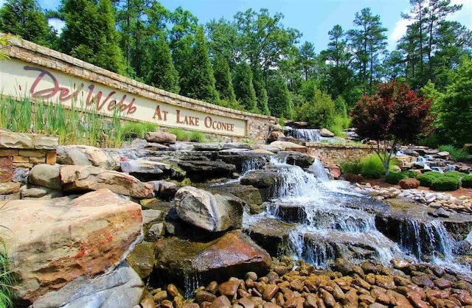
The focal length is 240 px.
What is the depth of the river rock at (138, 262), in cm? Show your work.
Endpoints: (142, 241), (142, 279)
Real size ~ 36.7 cm
Size in pixels = 279 - 241 = 38 px
Depth = focal length * real size / size in pixels = 240 * 36.7 / 38 = 231.8 cm
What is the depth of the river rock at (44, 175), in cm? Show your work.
Endpoints: (27, 176), (60, 176)
Real size ~ 35.2 cm
Size in pixels = 60 - 27 = 33 px
Depth = focal length * real size / size in pixels = 240 * 35.2 / 33 = 256.0 cm
